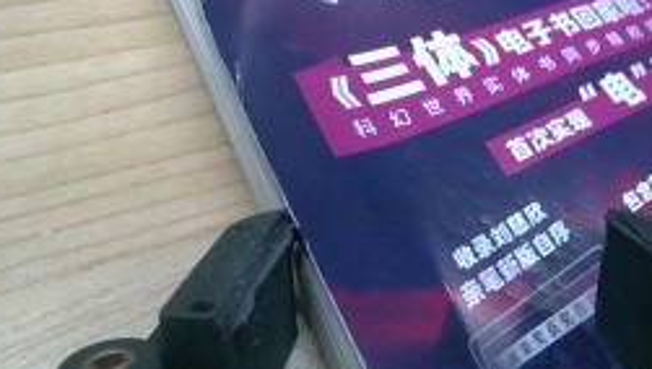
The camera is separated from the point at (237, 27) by 0.13 meters.
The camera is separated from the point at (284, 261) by 0.08 meters.
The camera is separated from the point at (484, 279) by 0.11 meters.
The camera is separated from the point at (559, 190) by 0.12 meters.
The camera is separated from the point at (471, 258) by 0.11 meters.
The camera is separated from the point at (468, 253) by 0.11 meters.
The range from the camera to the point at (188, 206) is 0.12 meters.
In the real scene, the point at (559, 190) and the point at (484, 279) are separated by 0.03 meters, point to point.
